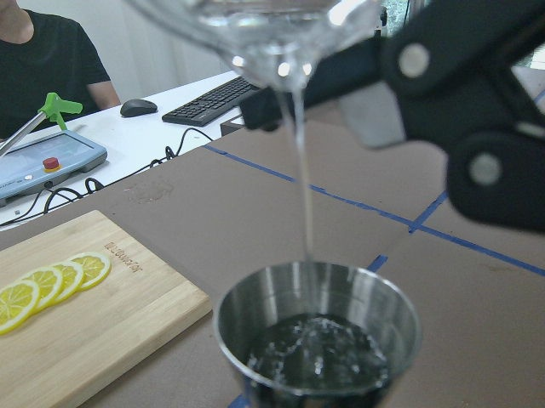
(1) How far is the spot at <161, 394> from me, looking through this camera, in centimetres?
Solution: Around 30.3 cm.
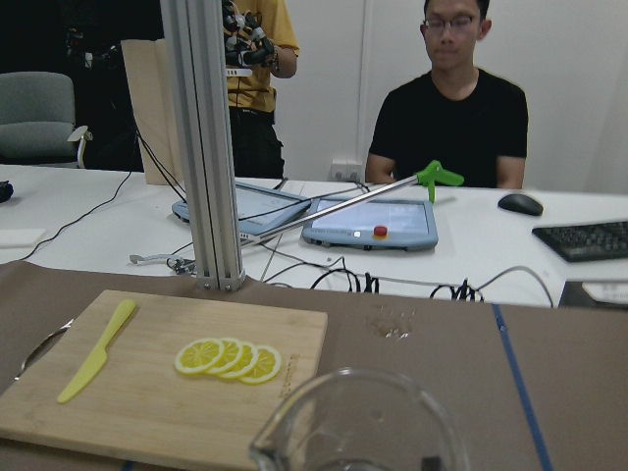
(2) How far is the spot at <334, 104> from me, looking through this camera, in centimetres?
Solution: Around 244.4 cm.
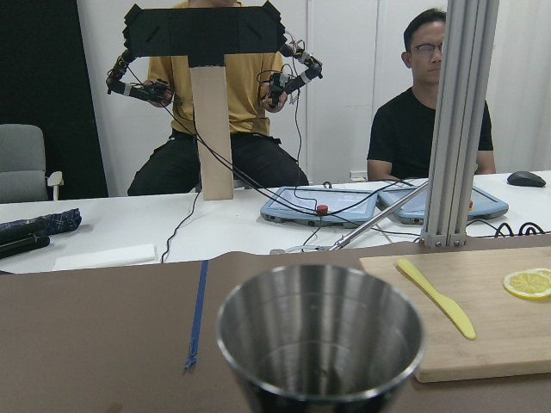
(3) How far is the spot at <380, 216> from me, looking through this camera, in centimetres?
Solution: Around 97.5 cm.
